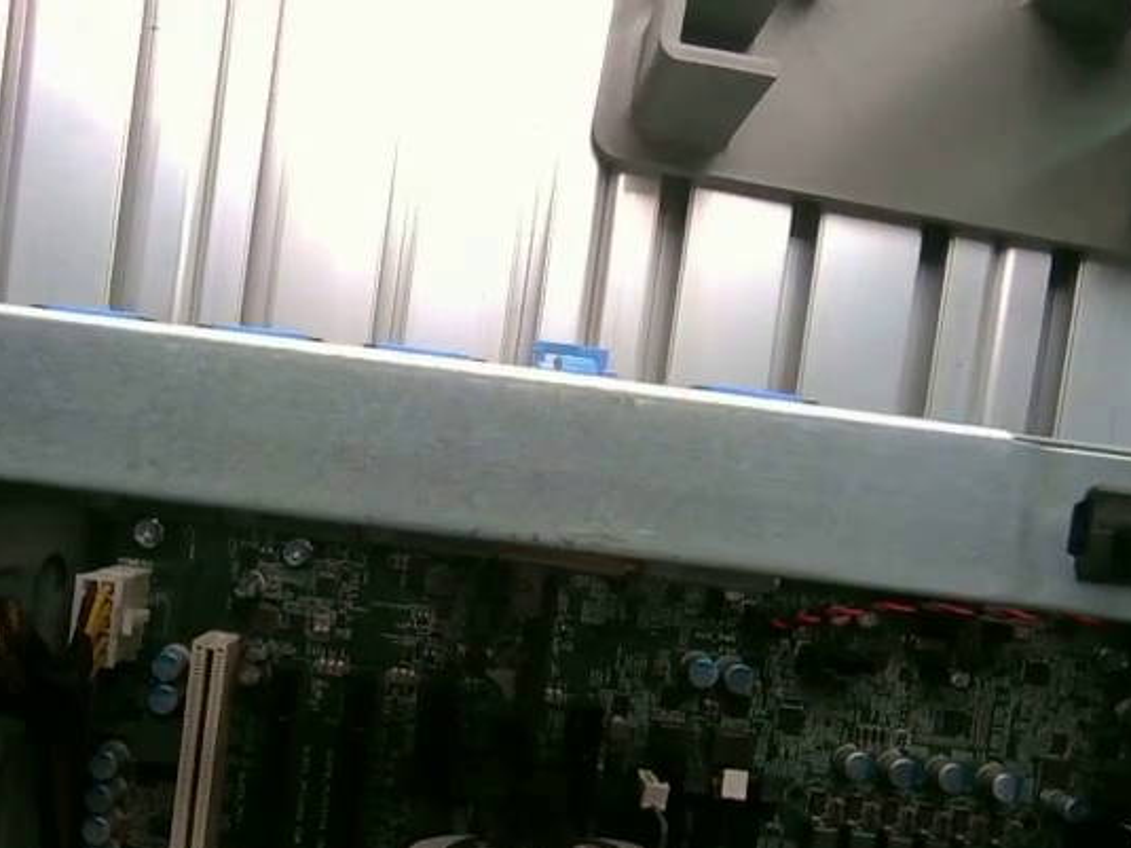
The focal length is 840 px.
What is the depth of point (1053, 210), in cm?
24.0
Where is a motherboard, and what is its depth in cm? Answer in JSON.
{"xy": [903, 749], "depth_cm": 23.1}
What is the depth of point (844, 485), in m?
0.08
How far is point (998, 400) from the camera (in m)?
0.24
